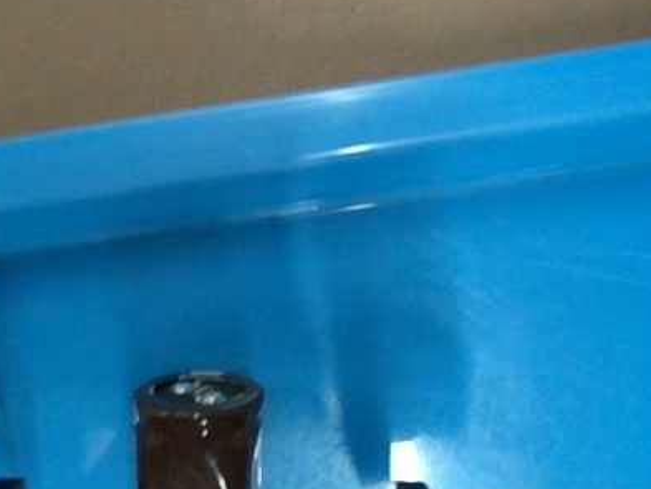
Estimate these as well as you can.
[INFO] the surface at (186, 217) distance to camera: 14.9 cm.
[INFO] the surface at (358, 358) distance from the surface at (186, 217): 5.5 cm.
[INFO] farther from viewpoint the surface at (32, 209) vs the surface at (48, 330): The surface at (48, 330).
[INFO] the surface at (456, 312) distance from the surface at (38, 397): 10.7 cm.
